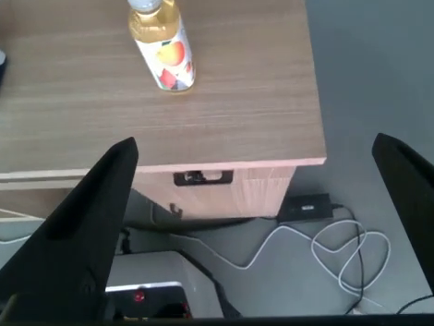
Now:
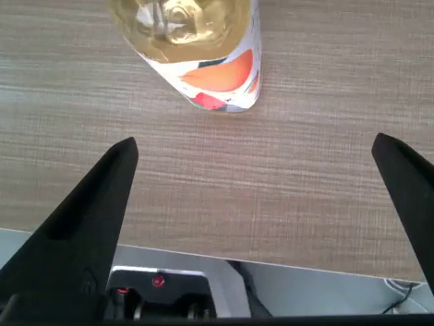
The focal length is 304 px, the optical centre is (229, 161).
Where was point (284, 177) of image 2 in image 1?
[206, 121]
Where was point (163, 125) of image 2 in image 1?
[138, 104]
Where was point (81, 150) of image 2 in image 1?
[90, 123]
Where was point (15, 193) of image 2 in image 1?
[47, 151]
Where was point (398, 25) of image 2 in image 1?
[255, 47]
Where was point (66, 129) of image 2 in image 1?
[80, 113]
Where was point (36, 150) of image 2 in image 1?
[61, 126]
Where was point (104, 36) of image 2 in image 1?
[102, 65]
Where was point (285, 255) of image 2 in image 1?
[211, 160]
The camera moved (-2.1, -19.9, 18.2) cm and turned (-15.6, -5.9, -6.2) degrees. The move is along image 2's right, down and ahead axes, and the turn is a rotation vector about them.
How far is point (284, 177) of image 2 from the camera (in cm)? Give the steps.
In image 1: (206, 121)
Lens distortion: small
With the camera's turn undone = (206, 121) rotated by (15.6, 5.9, 6.2) degrees = (246, 31)
Shift in y = 31 − 177 = -146 px
Pixels from centre = 31 − 161 = -130 px
Depth = (focal length × move down − pixels from centre × move ahead) ÷ shift = (304 × (-19.9) − (-130) × 18.2) ÷ (-146) = (-6049.6 − (-2366)) ÷ (-146) = -3683.6 ÷ (-146) = 25.2 cm
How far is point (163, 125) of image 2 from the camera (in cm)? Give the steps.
In image 1: (138, 104)
Lens distortion: small
With the camera's turn undone = (138, 104) rotated by (15.6, 5.9, 6.2) degrees = (176, 5)
Shift in y = 5 − 125 = -120 px
Pixels from centre = 5 − 161 = -156 px
Depth = (focal length × move down − pixels from centre × move ahead) ÷ shift = (304 × (-19.9) − (-156) × 18.2) ÷ (-120) = (-6049.6 − (-2839.2)) ÷ (-120) = -3210.4 ÷ (-120) = 26.8 cm
